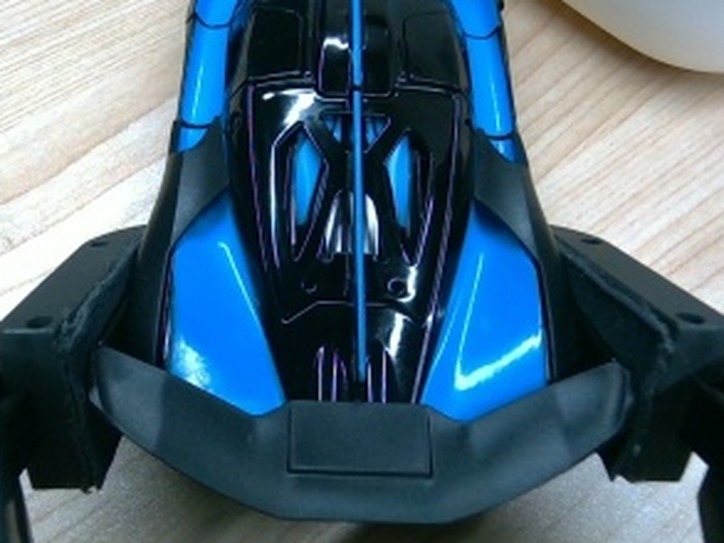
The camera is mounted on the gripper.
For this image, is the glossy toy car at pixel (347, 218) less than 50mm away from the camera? Nope.
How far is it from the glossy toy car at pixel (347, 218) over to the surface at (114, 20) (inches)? 4.0in.
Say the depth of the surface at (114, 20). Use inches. 5.4in.
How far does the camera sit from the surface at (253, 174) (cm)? 8.4cm.
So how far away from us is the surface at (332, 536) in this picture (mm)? 91mm.
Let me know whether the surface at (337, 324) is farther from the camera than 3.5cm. Yep.
